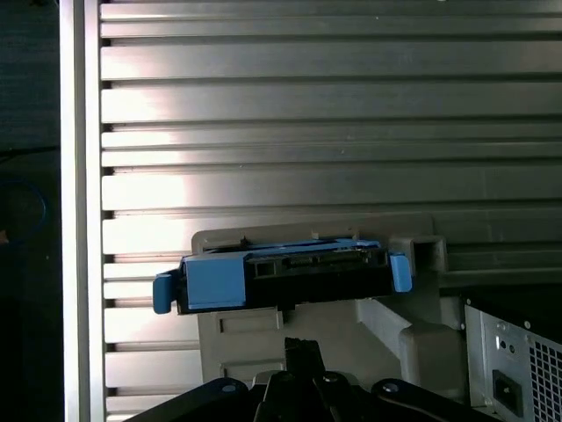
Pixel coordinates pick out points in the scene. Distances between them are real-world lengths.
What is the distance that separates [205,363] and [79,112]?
253 millimetres

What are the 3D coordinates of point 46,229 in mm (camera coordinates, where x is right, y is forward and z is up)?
(-773, 1133, -45)

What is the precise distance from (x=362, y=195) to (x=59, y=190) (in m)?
1.153

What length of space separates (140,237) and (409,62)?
0.296 metres

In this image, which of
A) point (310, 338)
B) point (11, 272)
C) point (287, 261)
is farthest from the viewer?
point (11, 272)

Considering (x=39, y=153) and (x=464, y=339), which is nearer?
(x=464, y=339)

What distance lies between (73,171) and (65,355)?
16.5 centimetres

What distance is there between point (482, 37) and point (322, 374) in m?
0.353

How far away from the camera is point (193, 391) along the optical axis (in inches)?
3.92

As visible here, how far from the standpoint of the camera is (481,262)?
1.051 feet

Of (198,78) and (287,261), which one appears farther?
(198,78)

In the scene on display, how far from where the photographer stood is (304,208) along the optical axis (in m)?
0.317

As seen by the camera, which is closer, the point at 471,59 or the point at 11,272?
the point at 471,59

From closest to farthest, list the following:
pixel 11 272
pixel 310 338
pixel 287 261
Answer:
1. pixel 287 261
2. pixel 310 338
3. pixel 11 272

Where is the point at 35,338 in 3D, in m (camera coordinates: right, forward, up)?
(-0.805, 1.125, -0.401)

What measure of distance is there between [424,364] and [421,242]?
123mm

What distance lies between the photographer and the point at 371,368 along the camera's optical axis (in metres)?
0.309

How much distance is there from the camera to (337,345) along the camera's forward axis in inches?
12.13

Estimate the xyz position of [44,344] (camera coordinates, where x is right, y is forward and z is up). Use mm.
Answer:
(-777, 1125, -422)

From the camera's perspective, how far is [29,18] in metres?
1.156

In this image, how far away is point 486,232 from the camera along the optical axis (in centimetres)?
32.0

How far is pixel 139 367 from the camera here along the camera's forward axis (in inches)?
12.22

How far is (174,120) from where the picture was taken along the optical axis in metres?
0.317
